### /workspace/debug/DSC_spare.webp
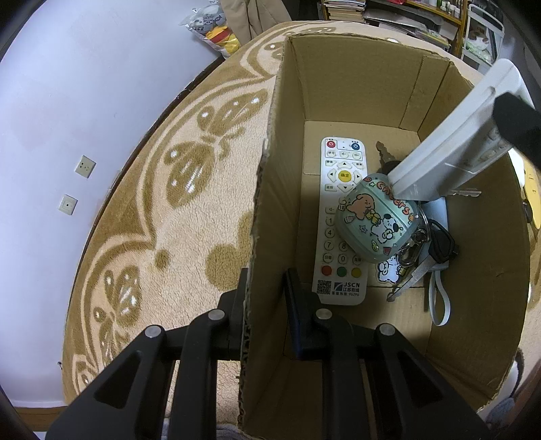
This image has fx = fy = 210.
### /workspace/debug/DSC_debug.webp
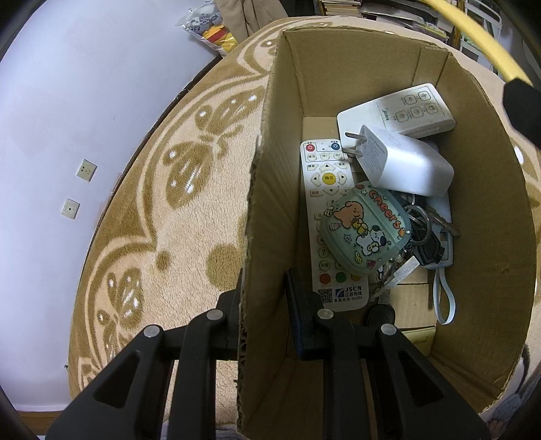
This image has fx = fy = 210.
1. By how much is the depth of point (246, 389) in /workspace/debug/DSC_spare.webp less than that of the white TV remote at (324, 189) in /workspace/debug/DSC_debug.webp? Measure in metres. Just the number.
0.096
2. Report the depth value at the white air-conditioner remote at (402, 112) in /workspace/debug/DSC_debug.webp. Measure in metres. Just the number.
0.128
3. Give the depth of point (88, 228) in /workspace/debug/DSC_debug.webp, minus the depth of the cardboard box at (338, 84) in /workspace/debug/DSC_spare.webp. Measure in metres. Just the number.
0.635
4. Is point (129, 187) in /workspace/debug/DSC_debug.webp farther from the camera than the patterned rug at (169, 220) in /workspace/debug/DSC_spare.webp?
yes
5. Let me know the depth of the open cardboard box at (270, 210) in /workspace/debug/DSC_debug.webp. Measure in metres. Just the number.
0.092
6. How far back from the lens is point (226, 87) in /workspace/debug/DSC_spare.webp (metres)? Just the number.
0.288
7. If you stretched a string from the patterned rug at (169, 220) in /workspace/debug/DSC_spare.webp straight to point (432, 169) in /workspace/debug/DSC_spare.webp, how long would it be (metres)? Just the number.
0.251
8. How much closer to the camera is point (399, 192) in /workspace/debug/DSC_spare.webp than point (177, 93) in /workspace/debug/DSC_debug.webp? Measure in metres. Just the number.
0.776
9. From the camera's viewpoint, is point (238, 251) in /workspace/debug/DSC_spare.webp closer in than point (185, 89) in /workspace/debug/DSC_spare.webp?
yes
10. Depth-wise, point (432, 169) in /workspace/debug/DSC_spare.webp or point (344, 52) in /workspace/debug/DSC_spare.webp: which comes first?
point (432, 169) in /workspace/debug/DSC_spare.webp
